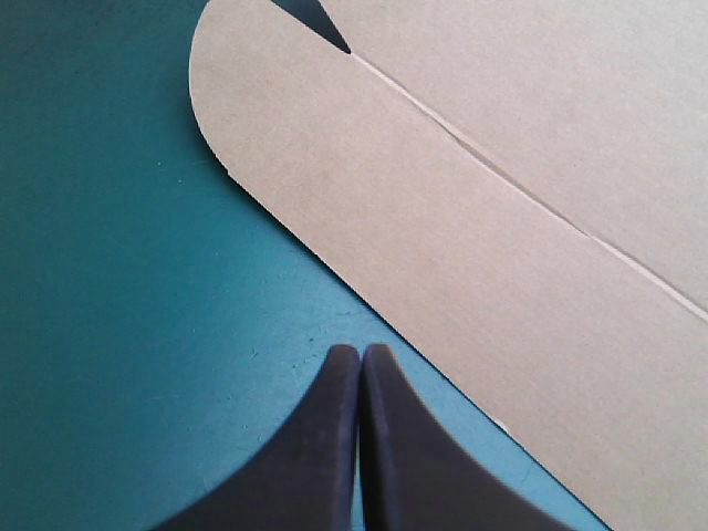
**From this vantage point, how far off is the spot at <30, 388>?**
10.3 inches

**From this vantage point, how far off is the spot at <276, 500>?**
2.6 inches

**From this vantage point, how far off is the spot at <252, 475>?**
2.8 inches

**From this vantage point, how far off is the spot at <352, 422>?**
3.5 inches

**From this vantage point, how far off is the spot at <107, 427>?**
10.1 inches

